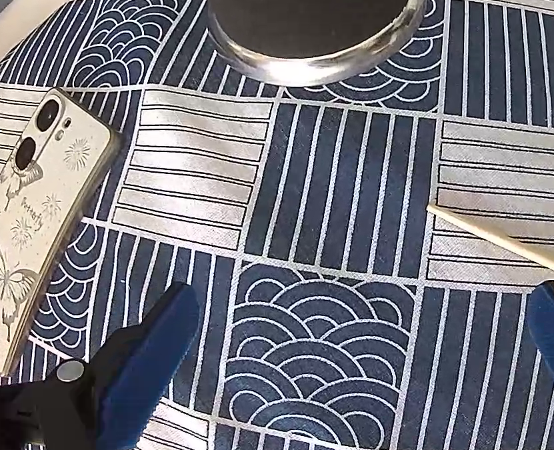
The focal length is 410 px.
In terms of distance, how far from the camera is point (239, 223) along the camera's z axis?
176 mm

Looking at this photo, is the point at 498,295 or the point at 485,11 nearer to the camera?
the point at 498,295

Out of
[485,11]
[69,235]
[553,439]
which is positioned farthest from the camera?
[69,235]

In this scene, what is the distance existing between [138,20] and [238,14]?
0.310 feet

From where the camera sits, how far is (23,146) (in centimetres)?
21.1

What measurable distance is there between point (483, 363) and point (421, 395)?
28mm

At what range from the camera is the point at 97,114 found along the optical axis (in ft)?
0.70

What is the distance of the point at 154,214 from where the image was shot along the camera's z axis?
18.8 cm

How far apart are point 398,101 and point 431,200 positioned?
48mm

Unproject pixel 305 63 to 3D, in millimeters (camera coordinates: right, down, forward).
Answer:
(11, -73, 176)

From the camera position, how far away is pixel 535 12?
16.1 centimetres

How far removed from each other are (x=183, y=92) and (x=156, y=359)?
142 millimetres

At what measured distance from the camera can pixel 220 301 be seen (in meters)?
0.17

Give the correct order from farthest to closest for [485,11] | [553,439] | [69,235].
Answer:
[69,235]
[485,11]
[553,439]

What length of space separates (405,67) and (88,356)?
0.21 metres

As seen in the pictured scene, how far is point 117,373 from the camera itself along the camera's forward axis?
8.0 centimetres

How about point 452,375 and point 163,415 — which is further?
point 163,415

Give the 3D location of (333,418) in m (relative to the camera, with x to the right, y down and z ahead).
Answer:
(0.019, 0.079, 0.152)

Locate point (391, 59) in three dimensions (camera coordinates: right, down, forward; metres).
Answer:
(0.052, -0.078, 0.176)

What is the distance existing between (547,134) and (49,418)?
7.91 inches

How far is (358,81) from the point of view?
0.18m

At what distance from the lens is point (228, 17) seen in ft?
0.54

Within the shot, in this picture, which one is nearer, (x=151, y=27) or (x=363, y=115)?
(x=363, y=115)
